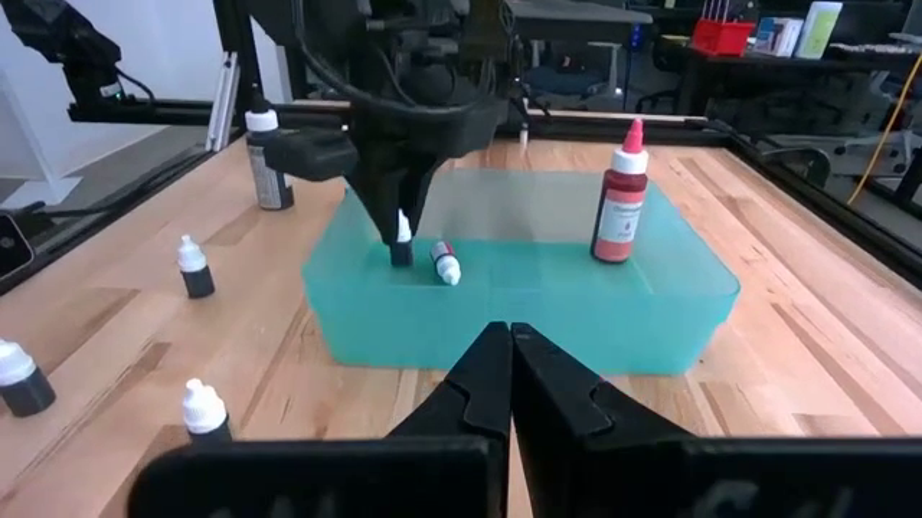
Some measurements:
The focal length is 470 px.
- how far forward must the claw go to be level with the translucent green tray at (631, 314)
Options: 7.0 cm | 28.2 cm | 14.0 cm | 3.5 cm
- 14.0 cm
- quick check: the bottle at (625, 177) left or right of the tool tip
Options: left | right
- right
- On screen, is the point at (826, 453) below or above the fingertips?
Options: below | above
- below
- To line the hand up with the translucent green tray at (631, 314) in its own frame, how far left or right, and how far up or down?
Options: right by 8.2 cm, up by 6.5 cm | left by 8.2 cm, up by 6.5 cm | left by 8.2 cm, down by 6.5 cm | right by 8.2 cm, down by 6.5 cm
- right by 8.2 cm, down by 6.5 cm
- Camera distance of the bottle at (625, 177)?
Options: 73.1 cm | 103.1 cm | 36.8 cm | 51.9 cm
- 36.8 cm
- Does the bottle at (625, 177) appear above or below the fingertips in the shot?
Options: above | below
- above
